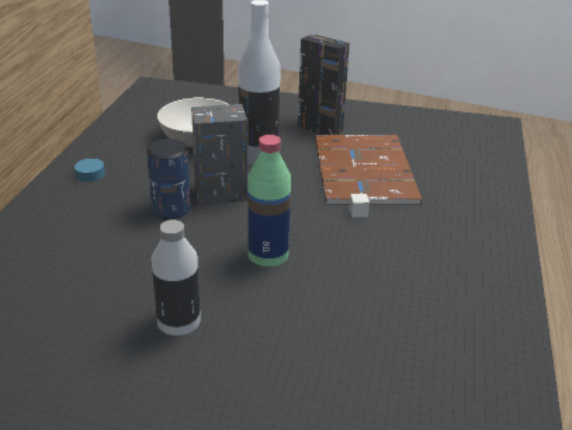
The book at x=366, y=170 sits one hundred twenty-nine centimetres from the camera.
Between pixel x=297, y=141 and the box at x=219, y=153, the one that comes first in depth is the box at x=219, y=153.
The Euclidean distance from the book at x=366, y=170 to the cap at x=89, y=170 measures fifty-one centimetres.
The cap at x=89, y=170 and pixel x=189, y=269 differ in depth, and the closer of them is pixel x=189, y=269.
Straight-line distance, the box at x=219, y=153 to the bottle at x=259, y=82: sixteen centimetres.
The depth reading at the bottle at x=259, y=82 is one hundred twenty-two centimetres.
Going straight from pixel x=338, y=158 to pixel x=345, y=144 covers six centimetres.
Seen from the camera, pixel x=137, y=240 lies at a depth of one hundred eleven centimetres.
